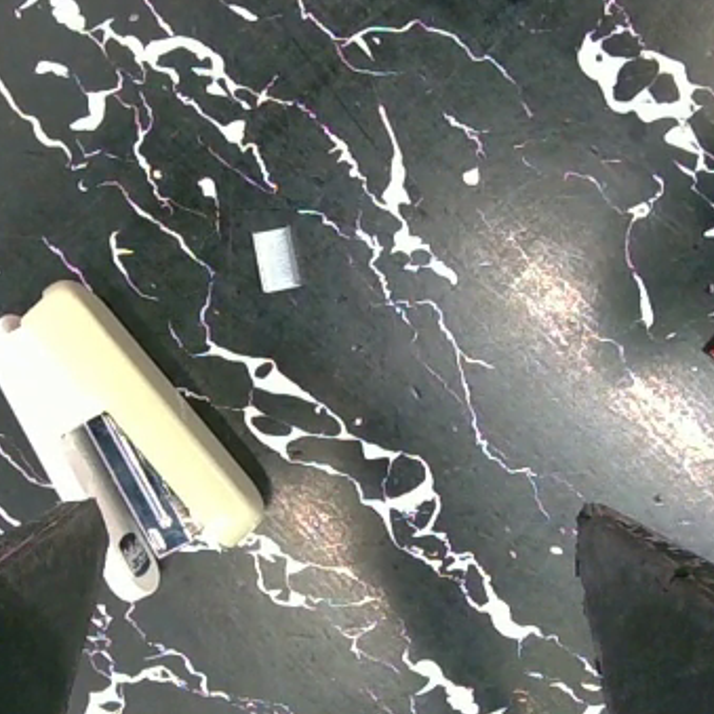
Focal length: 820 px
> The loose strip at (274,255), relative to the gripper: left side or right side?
Left
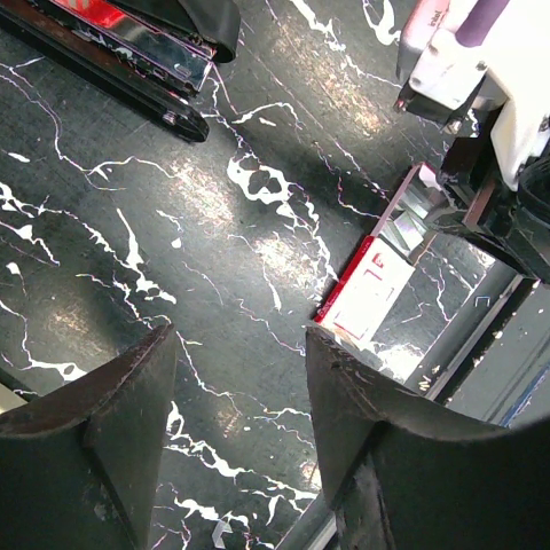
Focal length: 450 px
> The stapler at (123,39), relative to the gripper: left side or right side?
Left
